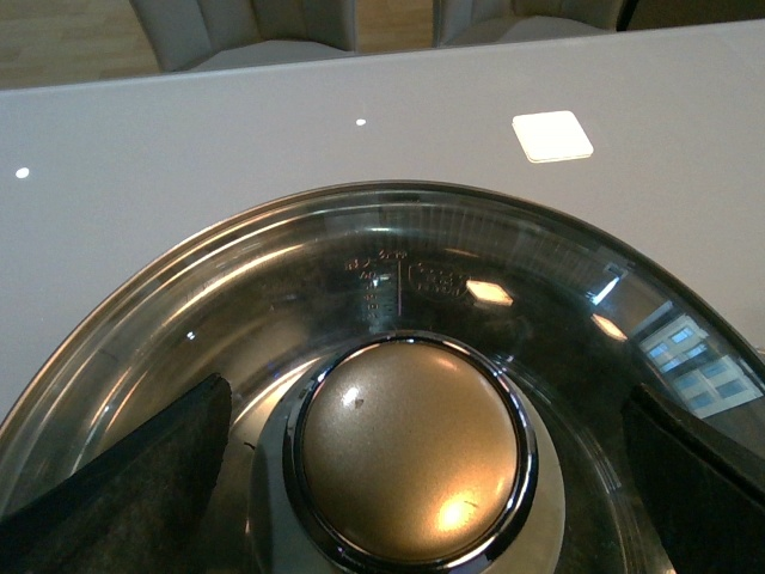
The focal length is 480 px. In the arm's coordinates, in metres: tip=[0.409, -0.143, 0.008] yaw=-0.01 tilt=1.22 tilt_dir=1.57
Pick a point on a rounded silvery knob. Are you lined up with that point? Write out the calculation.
Rounded silvery knob: pixel (407, 432)
Where the gripper would land if it went straight down: (422, 394)
Gap right in the image ≈ -0.004 m
Gap up in the image ≈ -0.014 m
Image right, in the arm's axes = (cos(yaw), sin(yaw)) = (cos(-0.01), sin(-0.01)) = (1.000, -0.010)
Image up, in the arm's axes = (-sin(yaw), cos(yaw)) = (0.010, 1.000)
Move = gap right × image right + gap up × image up = -0.004 × (1.000, -0.010) + (-0.014) × (0.010, 1.000) = (-0.004, -0.014) m
Goal = tip + move = (0.409, -0.143) + (-0.004, -0.014) = (0.405, -0.157) m
Distance to move = √((-0.004)² + (-0.014)²) = 0.015 m
Lined up (within 0.02 m)? 0.015 < 0.02, so yes
